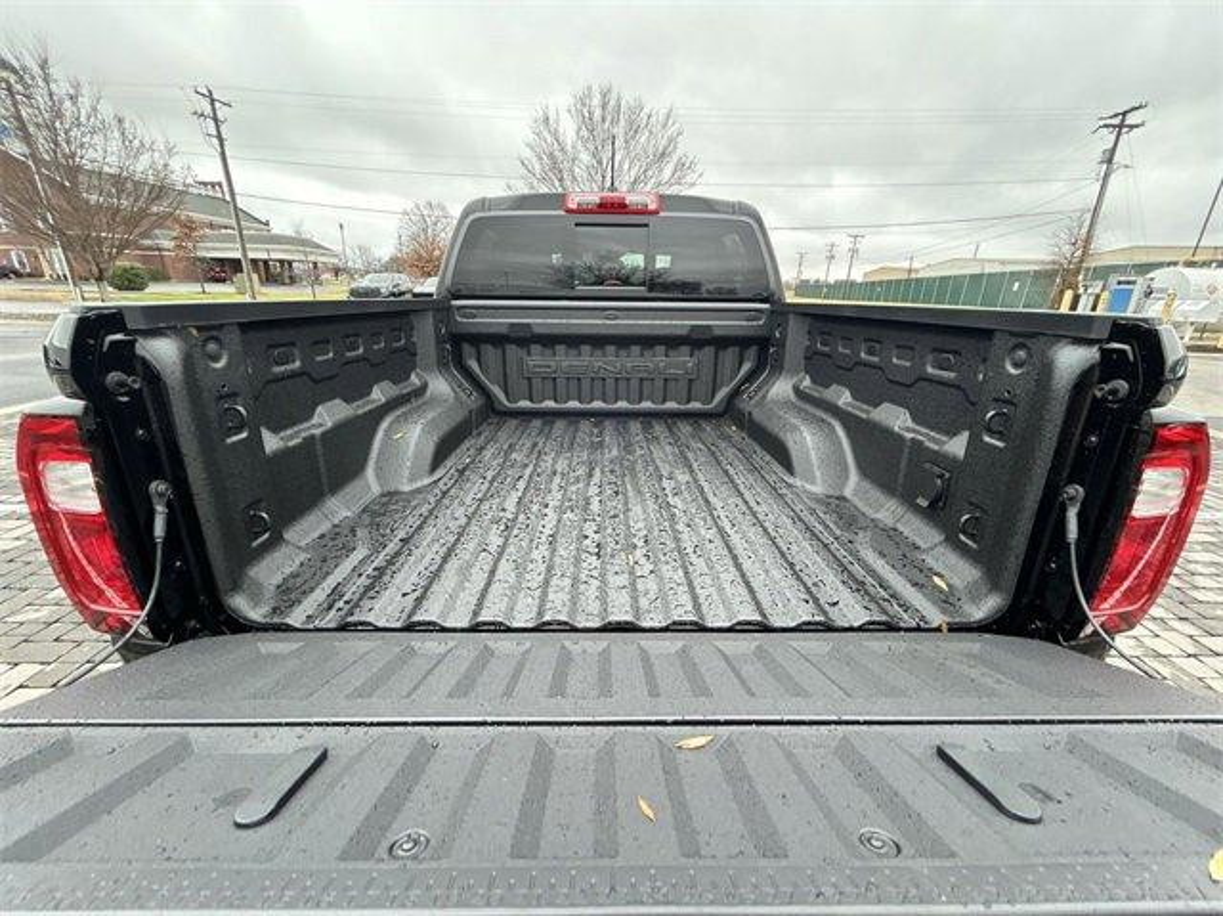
Query: How long is the red taillight at (73, 523) physically? (Unit: inches) A rough figure will do. Spell it out.
Result: Sixteen inches
